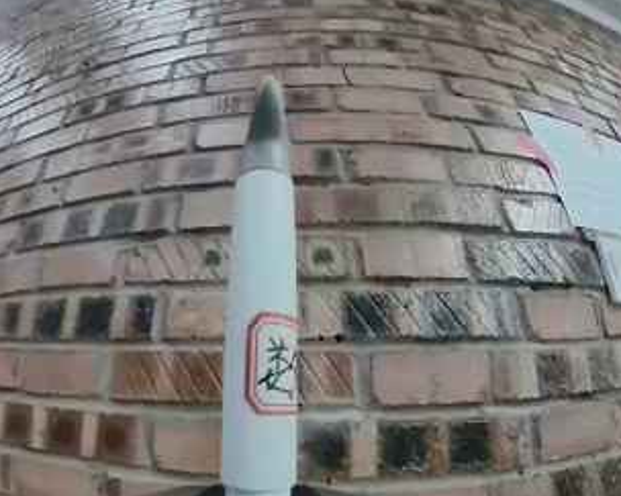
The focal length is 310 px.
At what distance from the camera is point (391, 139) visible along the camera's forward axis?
1.287 feet

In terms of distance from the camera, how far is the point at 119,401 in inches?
8.94

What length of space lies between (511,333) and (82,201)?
20.20 inches

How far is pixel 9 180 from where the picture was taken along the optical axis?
372 millimetres

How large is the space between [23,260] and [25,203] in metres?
0.104

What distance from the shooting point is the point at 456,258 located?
31.6 cm

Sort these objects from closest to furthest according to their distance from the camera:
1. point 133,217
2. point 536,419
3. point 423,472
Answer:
1. point 423,472
2. point 536,419
3. point 133,217

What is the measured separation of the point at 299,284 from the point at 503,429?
236mm

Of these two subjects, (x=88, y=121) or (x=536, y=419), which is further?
(x=88, y=121)

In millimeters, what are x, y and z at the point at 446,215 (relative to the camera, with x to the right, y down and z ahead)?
(147, -39, 341)

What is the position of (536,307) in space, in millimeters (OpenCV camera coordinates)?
(239, 48, 295)

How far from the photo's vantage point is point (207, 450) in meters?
0.212

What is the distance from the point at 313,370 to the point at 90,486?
0.800ft

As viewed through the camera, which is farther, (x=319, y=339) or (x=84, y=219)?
(x=84, y=219)

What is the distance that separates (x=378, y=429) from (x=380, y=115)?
0.374 meters

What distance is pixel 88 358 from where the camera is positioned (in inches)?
9.66

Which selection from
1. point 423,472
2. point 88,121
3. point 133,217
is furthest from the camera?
point 88,121

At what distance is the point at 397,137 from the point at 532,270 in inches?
8.56

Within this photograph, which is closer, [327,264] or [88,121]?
[327,264]

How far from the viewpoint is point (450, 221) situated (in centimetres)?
33.7

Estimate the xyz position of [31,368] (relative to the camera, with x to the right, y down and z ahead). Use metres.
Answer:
(-0.301, 0.113, 0.234)

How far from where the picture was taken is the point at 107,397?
0.747 feet

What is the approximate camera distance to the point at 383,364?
259mm
